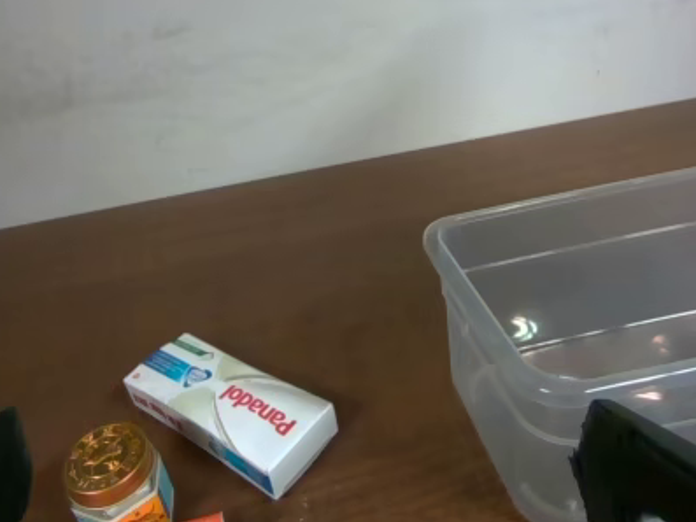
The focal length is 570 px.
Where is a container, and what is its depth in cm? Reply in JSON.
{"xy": [118, 482], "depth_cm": 23.9}
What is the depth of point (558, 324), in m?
0.346
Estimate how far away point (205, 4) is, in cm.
53.9
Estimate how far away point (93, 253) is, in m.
0.535
